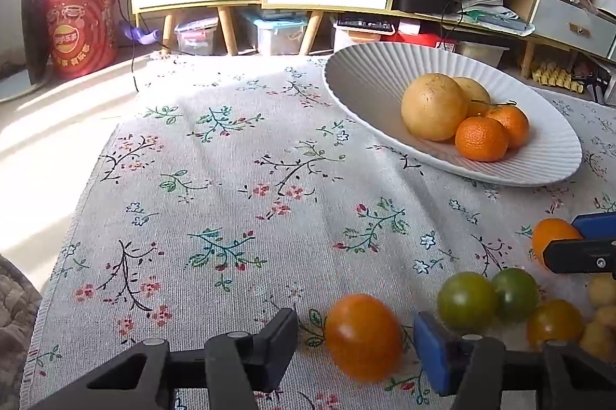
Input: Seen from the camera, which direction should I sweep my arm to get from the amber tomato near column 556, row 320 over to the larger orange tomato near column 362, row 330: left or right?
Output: left
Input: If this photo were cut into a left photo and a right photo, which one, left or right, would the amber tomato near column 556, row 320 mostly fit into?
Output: right
